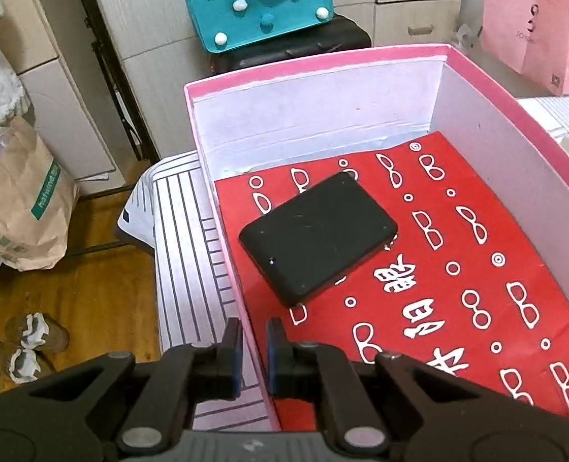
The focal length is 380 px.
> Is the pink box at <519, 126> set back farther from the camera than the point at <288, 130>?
Nope
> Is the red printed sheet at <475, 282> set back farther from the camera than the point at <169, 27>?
Nope
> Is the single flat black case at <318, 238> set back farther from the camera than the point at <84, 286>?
Nope
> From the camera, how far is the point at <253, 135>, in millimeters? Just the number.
277
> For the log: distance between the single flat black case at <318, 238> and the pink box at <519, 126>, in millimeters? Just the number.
159
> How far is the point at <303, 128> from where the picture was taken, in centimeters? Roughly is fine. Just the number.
29
